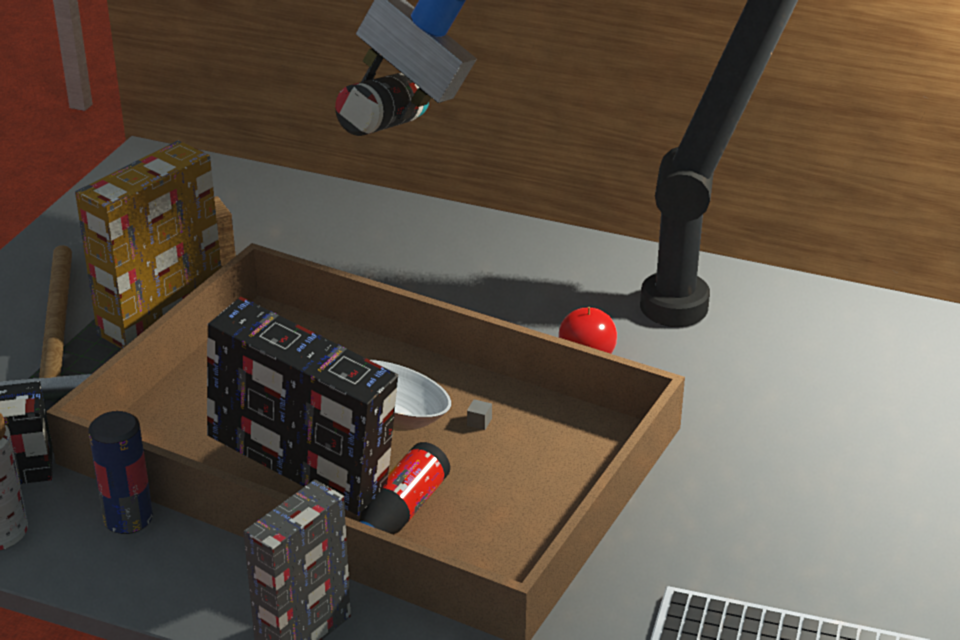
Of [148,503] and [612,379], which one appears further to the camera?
[612,379]

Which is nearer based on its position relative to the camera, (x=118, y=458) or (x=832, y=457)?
(x=118, y=458)

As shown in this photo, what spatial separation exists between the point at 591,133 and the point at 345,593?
0.816 metres

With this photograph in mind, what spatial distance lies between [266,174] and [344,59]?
22.9cm

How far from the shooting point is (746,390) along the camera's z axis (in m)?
2.030

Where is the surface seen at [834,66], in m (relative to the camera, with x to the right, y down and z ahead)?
(0.436, -0.312, 2.069)

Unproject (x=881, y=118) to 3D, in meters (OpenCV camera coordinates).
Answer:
(0.497, -0.250, 2.083)

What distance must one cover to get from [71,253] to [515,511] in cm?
77.0

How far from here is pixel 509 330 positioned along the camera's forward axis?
6.587ft

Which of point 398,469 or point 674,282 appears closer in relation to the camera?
point 398,469

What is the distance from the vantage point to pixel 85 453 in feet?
6.153

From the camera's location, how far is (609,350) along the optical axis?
2045mm

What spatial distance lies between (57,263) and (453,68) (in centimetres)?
60.9

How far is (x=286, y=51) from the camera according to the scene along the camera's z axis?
7.735 feet

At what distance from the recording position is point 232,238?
7.331ft

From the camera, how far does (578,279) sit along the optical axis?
2.228 m

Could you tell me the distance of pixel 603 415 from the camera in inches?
78.15
